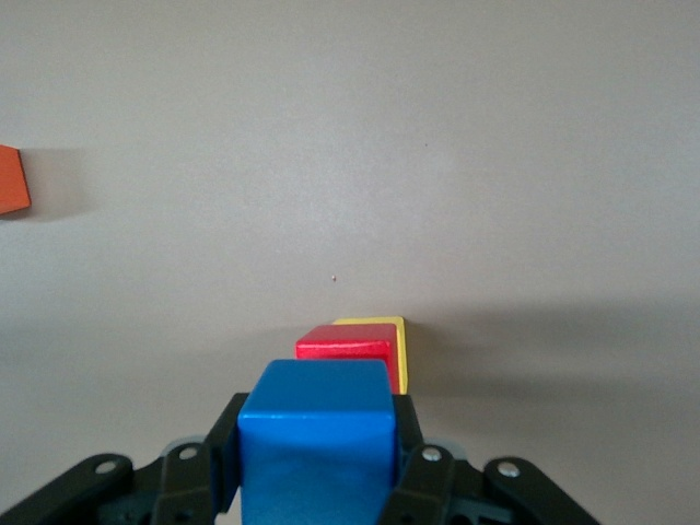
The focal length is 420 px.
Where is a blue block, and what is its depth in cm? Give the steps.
Position in the image: (317, 420)
Endpoints: (240, 442), (394, 442)
Size in pixels = 394 - 240 = 154 px
Actual size ≈ 4.5 cm
Distance from the camera = focal length × actual size / size in pixels = 420 × 4.5 / 154 = 12.3 cm
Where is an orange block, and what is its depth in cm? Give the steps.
Position in the image: (15, 199)
Endpoints: (15, 149), (15, 210)
Size in pixels = 210 - 149 = 61 px
Actual size ≈ 5.0 cm
Distance from the camera = focal length × actual size / size in pixels = 420 × 5.0 / 61 = 34.4 cm
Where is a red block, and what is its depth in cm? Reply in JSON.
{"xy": [329, 341], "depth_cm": 20.8}
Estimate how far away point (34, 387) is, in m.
0.350
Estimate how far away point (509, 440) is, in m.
0.296
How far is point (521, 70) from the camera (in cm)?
28.3
